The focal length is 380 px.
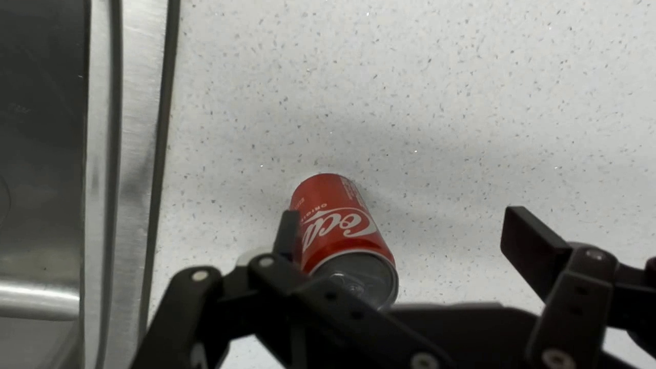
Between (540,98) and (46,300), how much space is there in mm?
522

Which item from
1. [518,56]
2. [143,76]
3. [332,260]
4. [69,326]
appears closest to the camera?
[332,260]

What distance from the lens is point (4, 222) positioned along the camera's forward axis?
395mm

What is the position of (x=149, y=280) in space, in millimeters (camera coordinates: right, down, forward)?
(-144, 76, 300)

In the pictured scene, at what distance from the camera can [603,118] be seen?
0.303 meters

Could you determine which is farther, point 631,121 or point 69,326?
point 69,326

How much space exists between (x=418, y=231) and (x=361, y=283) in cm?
13.6

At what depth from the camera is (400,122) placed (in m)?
0.284

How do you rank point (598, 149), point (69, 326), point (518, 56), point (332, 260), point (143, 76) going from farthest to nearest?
point (69, 326)
point (598, 149)
point (518, 56)
point (143, 76)
point (332, 260)

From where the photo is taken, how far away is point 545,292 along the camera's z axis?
0.432 feet

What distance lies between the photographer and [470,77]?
0.905 ft

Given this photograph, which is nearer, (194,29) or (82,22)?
(194,29)

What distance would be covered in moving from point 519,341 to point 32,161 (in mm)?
450

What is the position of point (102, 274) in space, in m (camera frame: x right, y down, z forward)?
(-0.170, 0.066, 0.280)

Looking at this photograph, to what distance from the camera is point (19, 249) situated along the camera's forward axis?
40.9 cm

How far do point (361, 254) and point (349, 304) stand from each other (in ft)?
0.366

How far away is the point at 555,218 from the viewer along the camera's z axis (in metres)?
0.340

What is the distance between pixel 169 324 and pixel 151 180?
19.5 centimetres

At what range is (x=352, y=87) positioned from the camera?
26.8cm

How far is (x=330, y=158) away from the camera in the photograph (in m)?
0.288

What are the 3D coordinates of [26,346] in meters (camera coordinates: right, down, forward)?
(-0.301, 0.160, 0.374)

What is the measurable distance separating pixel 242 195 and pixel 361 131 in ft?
0.338

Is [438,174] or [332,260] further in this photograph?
[438,174]
